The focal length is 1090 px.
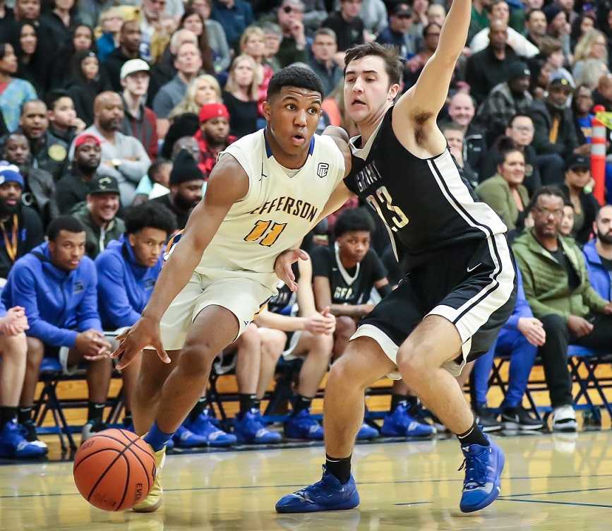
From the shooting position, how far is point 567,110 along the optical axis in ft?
47.5

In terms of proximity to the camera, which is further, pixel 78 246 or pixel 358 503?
pixel 78 246

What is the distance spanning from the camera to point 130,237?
8578 millimetres

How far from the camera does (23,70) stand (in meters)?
12.0

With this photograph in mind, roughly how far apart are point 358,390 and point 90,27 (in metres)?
8.95

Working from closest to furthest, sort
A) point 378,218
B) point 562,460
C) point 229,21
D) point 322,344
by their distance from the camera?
point 562,460
point 322,344
point 378,218
point 229,21

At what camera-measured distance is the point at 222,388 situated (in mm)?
9570

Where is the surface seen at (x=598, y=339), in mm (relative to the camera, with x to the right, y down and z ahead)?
(2695, 680, 10055)

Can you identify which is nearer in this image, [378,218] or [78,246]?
[78,246]

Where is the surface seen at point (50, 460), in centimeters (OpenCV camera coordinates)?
(-179, 137, 763)

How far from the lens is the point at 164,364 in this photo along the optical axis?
5.55m

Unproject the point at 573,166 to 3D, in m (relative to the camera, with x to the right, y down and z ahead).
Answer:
(3.00, -1.11, 12.23)

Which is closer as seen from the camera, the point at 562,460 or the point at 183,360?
the point at 183,360

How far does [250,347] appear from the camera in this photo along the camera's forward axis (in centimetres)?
871

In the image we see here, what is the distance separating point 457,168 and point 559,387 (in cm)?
466

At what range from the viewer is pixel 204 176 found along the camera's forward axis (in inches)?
376

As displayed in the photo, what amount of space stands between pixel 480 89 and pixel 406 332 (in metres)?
10.0

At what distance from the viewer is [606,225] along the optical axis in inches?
420

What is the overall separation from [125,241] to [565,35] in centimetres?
1070

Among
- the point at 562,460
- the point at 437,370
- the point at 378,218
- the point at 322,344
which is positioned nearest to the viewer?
the point at 437,370

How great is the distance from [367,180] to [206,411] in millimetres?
3781

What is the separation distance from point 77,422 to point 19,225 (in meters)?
1.71

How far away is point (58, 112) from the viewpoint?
10742 millimetres
